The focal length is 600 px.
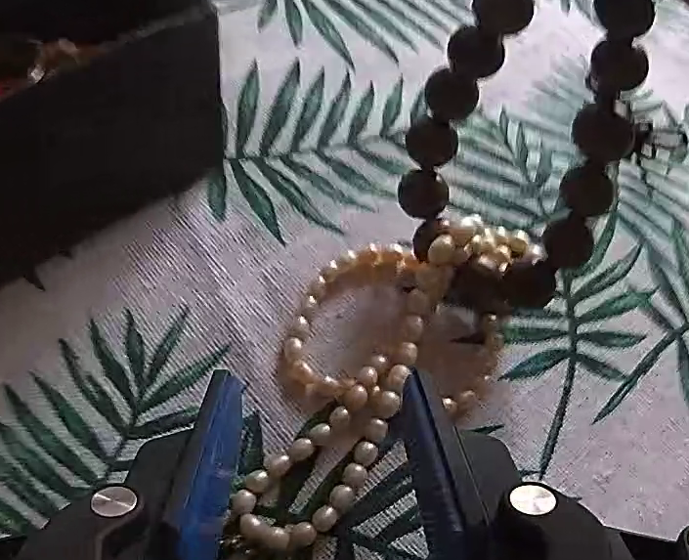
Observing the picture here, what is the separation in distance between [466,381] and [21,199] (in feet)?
0.388

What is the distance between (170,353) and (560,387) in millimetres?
99

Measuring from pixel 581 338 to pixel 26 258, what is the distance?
0.500 feet

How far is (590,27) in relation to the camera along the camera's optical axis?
0.831 feet

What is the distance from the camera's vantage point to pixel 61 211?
14.3 cm

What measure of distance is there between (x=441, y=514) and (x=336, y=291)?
3.18 inches

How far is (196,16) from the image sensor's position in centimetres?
12.9

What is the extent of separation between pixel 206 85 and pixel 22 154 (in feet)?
0.168

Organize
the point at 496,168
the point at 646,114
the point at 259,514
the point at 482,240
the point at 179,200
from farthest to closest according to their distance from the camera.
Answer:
the point at 646,114 > the point at 496,168 > the point at 179,200 > the point at 482,240 > the point at 259,514

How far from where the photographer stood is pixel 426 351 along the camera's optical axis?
0.150 metres

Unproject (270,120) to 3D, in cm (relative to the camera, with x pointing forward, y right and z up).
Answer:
(19.1, -2.4, 5.2)

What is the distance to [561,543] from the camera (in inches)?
2.72

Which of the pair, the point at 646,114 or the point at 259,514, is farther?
the point at 646,114

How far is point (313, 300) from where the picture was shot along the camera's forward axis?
0.506 feet

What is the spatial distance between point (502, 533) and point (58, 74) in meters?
0.121

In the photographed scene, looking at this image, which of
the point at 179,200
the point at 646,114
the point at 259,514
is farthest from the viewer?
the point at 646,114

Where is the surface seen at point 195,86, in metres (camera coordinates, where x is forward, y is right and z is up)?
(0.145, -0.038, 0.049)

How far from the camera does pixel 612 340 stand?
0.514 feet

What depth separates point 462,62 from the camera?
124mm

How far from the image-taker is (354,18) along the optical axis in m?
0.232

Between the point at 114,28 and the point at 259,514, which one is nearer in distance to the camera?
the point at 259,514

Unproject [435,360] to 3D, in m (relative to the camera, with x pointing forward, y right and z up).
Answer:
(0.149, 0.023, -0.020)

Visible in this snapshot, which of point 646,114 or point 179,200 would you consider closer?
point 179,200
